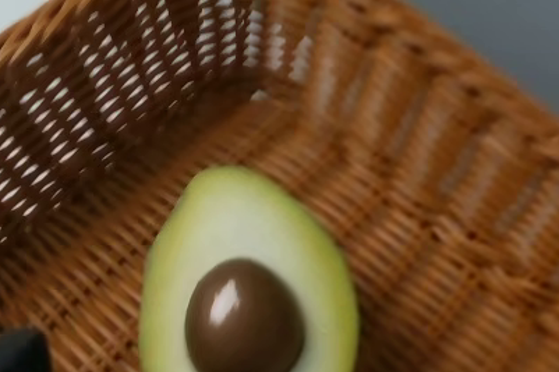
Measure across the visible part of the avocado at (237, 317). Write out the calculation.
True size ≈ 6.3 cm
Opposite edges: (140, 317), (357, 317)
Apparent size = 357 - 140 = 217 px
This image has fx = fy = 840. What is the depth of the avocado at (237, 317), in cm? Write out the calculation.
Distance from the camera = focal length * true size / apparent size = 840 * 6.3 / 217 = 24.4 cm
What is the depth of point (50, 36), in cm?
26.9
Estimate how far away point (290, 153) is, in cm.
32.4
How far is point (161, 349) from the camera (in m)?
0.236
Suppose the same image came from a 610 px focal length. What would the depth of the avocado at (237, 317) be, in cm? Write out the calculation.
Distance from the camera = focal length * true size / apparent size = 610 * 6.3 / 217 = 17.7 cm
